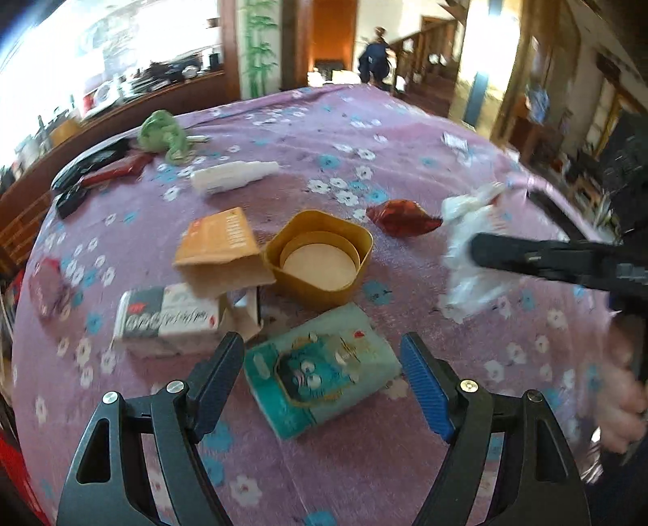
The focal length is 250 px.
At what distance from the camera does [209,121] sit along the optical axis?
1.376ft

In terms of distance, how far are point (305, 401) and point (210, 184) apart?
0.736 feet

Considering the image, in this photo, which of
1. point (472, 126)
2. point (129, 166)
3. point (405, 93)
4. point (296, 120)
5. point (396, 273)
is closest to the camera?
point (396, 273)

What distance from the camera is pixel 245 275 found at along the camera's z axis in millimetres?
126

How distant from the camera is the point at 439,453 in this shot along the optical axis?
0.108 metres

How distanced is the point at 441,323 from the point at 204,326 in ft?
0.517

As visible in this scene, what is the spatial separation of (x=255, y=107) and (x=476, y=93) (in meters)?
1.801

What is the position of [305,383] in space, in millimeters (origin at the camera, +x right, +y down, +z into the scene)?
(-9, 59, 120)

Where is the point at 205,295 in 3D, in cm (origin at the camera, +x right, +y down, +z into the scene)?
(-6.2, 1.4, 12.1)

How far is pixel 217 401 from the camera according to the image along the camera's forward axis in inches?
2.91

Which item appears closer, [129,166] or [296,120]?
[129,166]

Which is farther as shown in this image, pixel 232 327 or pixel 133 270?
pixel 133 270

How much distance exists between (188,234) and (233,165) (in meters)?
0.125

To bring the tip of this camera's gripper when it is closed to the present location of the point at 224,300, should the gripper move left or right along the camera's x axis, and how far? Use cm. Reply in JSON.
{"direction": "left", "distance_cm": 5.6}

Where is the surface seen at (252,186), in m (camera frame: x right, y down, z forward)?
(-0.078, -0.093, 0.261)

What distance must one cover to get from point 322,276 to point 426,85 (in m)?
3.415

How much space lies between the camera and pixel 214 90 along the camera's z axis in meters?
0.566

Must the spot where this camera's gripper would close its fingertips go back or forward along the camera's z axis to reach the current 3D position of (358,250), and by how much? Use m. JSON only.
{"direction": "forward", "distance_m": 0.056}

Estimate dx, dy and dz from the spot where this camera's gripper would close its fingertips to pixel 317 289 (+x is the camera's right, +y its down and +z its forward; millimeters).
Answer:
(-3, -23, 16)

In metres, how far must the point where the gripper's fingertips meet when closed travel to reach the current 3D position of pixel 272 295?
0.059

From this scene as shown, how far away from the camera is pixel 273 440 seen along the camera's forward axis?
0.115 m

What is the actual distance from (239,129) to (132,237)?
275 millimetres

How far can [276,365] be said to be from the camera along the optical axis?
126mm

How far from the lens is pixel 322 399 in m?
0.115

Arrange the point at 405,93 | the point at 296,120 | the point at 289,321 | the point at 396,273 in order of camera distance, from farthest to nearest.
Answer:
the point at 405,93, the point at 296,120, the point at 396,273, the point at 289,321

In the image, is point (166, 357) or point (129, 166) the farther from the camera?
point (129, 166)

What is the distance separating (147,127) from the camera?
0.296 meters
